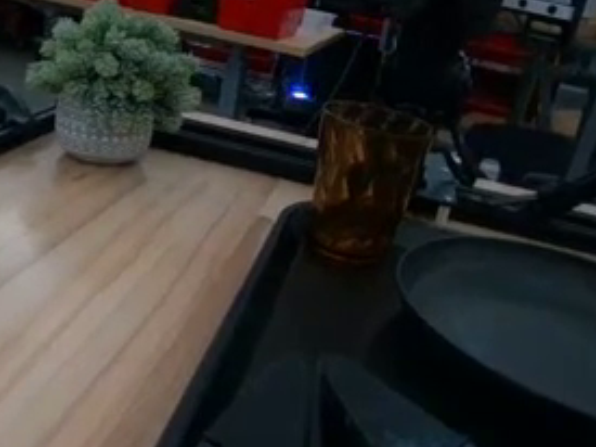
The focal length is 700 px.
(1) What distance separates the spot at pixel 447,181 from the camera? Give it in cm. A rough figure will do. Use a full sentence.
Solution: The z-distance from the camera to the spot at pixel 447,181 is 74cm.
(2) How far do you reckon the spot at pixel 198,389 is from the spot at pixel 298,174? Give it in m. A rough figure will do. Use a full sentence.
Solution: Taking depth into account, the spot at pixel 198,389 and the spot at pixel 298,174 are 0.43m apart.
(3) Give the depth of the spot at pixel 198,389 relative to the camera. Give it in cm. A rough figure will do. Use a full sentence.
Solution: The camera is separated from the spot at pixel 198,389 by 36cm.
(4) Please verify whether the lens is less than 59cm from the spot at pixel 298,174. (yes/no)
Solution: No.
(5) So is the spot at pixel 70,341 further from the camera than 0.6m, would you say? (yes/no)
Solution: No.
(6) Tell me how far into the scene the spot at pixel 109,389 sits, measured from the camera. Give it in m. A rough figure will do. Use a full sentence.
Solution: The spot at pixel 109,389 has a depth from the camera of 0.37m.
